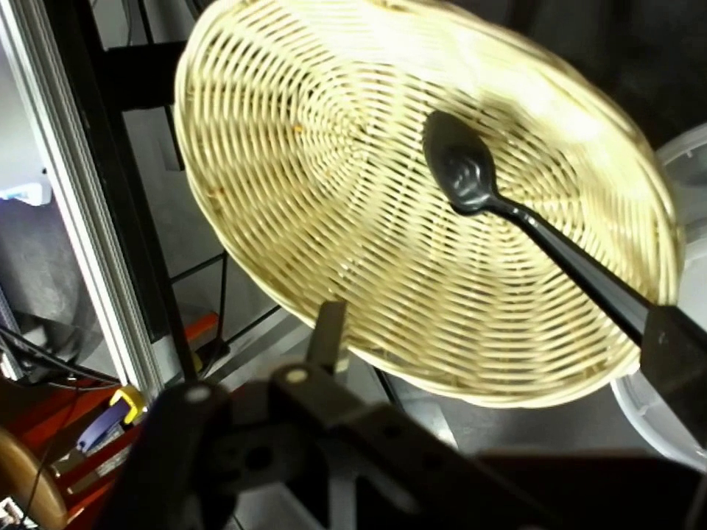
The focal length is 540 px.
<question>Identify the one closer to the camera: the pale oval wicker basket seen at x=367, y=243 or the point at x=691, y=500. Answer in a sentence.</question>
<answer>Between the pale oval wicker basket seen at x=367, y=243 and the point at x=691, y=500, the one more in the foreground is the point at x=691, y=500.</answer>
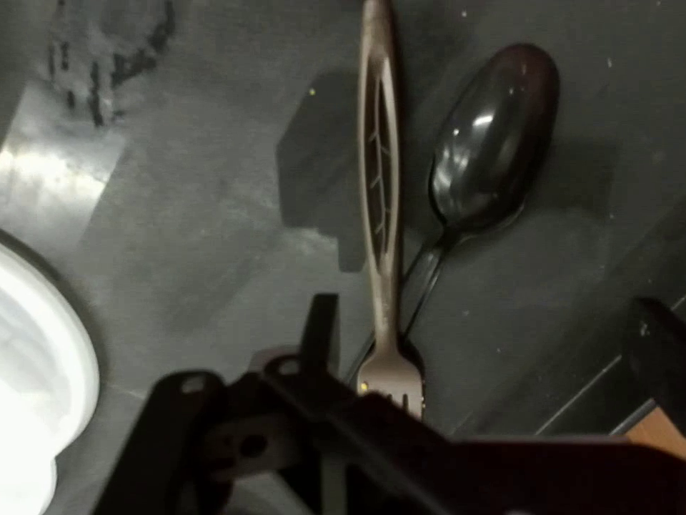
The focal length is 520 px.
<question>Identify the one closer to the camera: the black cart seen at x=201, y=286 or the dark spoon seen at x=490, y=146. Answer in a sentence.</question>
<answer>Between the black cart seen at x=201, y=286 and the dark spoon seen at x=490, y=146, the one more in the foreground is the dark spoon.</answer>
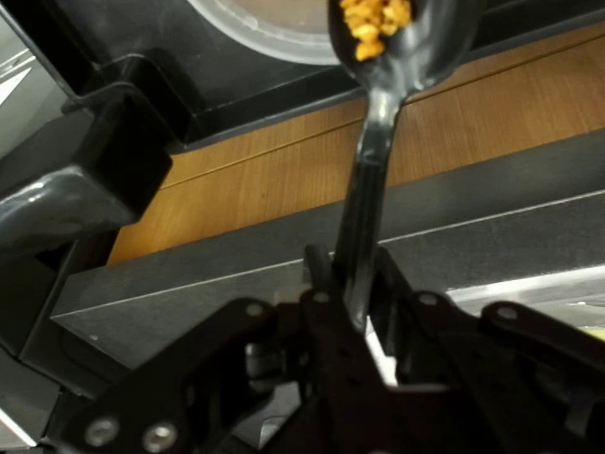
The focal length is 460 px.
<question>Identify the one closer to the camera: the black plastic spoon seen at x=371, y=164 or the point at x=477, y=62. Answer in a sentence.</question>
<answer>Between the black plastic spoon seen at x=371, y=164 and the point at x=477, y=62, the one more in the foreground is the black plastic spoon seen at x=371, y=164.</answer>
